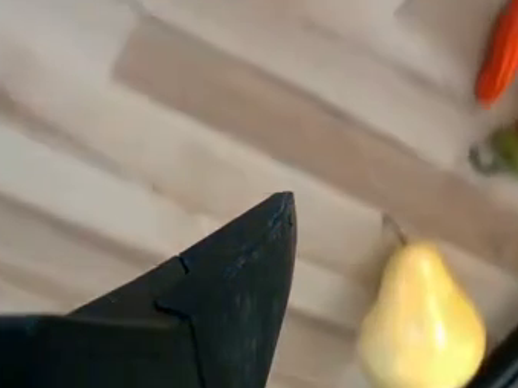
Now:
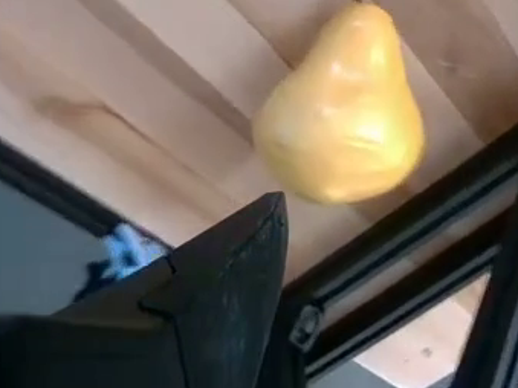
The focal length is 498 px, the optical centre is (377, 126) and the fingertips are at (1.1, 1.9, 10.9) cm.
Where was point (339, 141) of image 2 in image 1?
[420, 360]
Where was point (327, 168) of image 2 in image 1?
[417, 381]
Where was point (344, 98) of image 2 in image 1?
[414, 326]
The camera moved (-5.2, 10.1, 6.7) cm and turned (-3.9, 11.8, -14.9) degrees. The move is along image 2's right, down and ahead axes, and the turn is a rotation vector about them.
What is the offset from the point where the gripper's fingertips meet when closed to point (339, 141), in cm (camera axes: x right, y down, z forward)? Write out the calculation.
In image 1: (420, 360)
Lens distortion: small
Without the rotation = (420, 360) rotated by (3.9, -11.8, 14.9) degrees = (262, 313)
Disparity in y = 313 - 141 = 172 px
Pixels from centre = 313 - 126 = 187 px
Depth = (focal length * move down - pixels from centre * move ahead) / disparity = (498 * 10.1 - 187 * 6.7) / 172 = (5029.8 - 1252.9) / 172 = 3776.9 / 172 = 22.0 cm
Right of the camera = (x - centre x) * depth / focal length = (339 - 377) * 22.0 / 498 = -1.7 cm
Down from the camera = (y - centre y) * depth / focal length = (141 - 126) * 22.0 / 498 = 0.7 cm
From the fingertips = (right, down, depth) - fingertips = (-1.7, 0.7, 22.0) - (1.1, 1.9, 10.9) = (-2.8, -1.2, 11.1) cm
If I closed now, would that point be between the fingertips? no
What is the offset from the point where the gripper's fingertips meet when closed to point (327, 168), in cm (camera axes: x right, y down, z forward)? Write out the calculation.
In image 1: (417, 381)
Lens distortion: small
Without the rotation = (417, 381) rotated by (3.9, -11.8, 14.9) degrees = (254, 332)
Disparity in y = 332 - 168 = 164 px
Pixels from centre = 332 - 126 = 206 px
Depth = (focal length * move down - pixels from centre * move ahead) / disparity = (498 * 10.1 - 206 * 6.7) / 164 = (5029.8 - 1380.2) / 164 = 3649.6 / 164 = 22.3 cm
Right of the camera = (x - centre x) * depth / focal length = (327 - 377) * 22.3 / 498 = -2.2 cm
Down from the camera = (y - centre y) * depth / focal length = (168 - 126) * 22.3 / 498 = 1.9 cm
From the fingertips = (right, down, depth) - fingertips = (-2.2, 1.9, 22.3) - (1.1, 1.9, 10.9) = (-3.3, 0.0, 11.4) cm
If I closed now, would that point be between the fingertips? no
